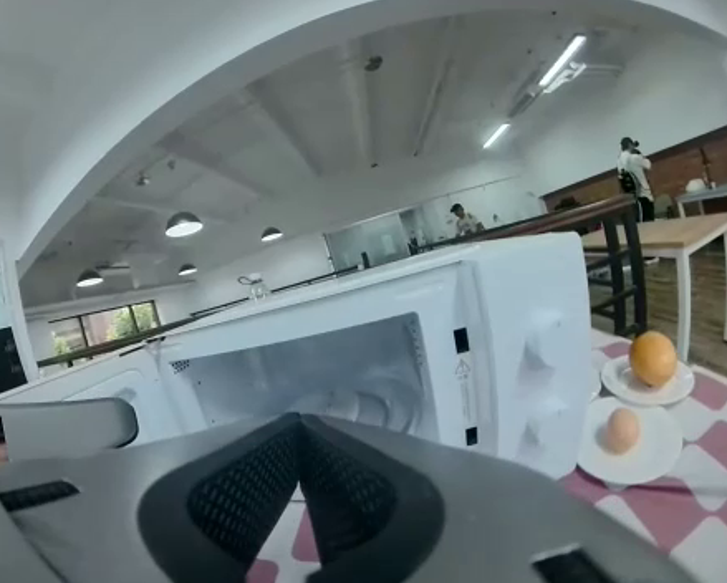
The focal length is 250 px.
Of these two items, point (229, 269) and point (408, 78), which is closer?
point (408, 78)

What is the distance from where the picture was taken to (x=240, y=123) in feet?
8.191

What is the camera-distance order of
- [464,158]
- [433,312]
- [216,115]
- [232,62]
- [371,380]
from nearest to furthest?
[433,312], [371,380], [232,62], [216,115], [464,158]

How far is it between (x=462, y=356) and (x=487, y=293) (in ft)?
0.224

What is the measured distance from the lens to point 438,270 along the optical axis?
213 mm

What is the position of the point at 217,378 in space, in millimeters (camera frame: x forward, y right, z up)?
(347, -230, -146)

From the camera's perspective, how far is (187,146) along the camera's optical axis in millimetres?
2414

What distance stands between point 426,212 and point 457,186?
842 millimetres

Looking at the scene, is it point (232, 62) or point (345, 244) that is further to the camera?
point (345, 244)

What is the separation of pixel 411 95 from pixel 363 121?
2.582 ft

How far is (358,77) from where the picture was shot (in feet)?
8.070

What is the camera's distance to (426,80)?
2.789 m

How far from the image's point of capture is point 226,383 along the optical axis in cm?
36.6

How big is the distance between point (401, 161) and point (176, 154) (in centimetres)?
403.2

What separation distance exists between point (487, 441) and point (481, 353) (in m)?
0.090

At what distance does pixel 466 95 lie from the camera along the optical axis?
3218mm

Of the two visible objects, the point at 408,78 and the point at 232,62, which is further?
the point at 408,78

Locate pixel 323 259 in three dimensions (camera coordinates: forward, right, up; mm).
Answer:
(5019, -794, 660)

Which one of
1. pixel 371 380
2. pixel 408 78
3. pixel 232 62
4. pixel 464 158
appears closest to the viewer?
pixel 371 380

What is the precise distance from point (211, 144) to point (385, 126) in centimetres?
265.6

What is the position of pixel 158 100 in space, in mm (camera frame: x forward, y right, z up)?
(861, -1065, 1092)

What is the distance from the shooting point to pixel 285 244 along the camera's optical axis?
496.8cm

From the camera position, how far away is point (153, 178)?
2500 millimetres
